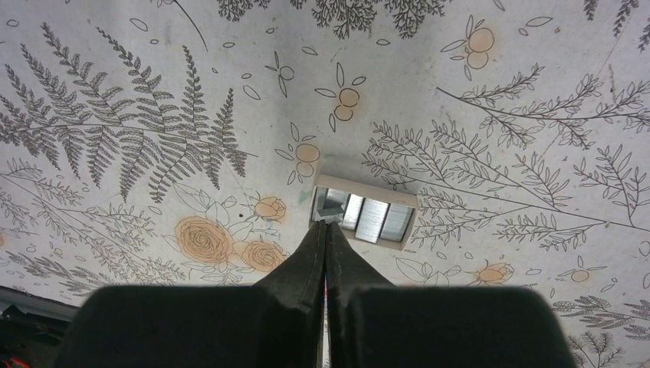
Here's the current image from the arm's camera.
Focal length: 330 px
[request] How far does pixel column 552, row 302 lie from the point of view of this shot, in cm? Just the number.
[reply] 20.4
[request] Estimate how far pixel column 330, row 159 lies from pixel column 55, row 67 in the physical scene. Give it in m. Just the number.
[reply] 0.151
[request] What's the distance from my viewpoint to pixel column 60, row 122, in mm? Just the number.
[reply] 187
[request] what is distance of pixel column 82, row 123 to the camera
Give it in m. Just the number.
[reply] 0.186
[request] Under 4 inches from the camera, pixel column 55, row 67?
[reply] No.
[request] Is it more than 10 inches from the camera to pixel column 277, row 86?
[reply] No.
